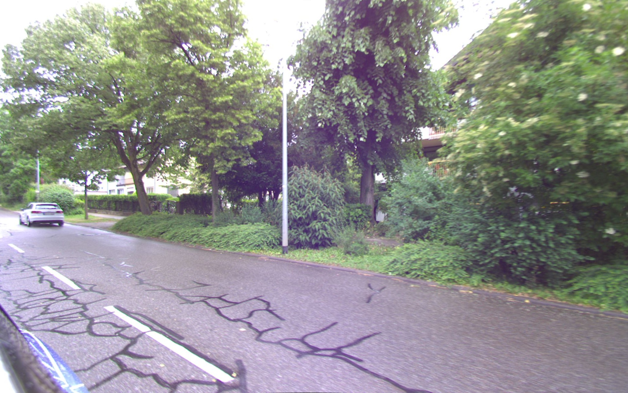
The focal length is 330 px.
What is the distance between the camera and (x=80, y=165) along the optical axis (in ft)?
69.9

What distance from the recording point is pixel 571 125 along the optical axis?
471cm

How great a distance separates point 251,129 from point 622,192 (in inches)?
409

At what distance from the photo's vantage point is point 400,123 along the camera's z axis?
1346cm

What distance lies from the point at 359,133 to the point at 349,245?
14.3ft

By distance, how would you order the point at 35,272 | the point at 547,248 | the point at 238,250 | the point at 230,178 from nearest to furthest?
the point at 547,248 < the point at 35,272 < the point at 238,250 < the point at 230,178

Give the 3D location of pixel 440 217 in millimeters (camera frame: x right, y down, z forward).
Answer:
(3105, 513, 7740)

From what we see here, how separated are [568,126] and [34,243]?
1601 cm

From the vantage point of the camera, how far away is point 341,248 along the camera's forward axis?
1086cm

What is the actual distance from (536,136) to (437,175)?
373cm

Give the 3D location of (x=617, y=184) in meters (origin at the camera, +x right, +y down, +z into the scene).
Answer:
(4.87, -0.16, 5.15)

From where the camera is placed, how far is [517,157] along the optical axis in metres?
5.29

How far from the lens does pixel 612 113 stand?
4417mm

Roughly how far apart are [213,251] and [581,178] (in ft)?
31.6

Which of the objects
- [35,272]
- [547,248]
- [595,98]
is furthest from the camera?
[35,272]

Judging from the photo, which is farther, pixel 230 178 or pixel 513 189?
pixel 230 178

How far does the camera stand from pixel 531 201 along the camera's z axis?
586 cm

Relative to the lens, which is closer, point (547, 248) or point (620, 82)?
point (620, 82)

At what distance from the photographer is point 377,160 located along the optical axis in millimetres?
13322

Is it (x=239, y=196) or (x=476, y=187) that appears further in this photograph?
(x=239, y=196)

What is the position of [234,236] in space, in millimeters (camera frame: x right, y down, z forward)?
(-2594, 1385, 11283)

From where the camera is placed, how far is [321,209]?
10447 millimetres

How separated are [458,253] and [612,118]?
3.32 metres
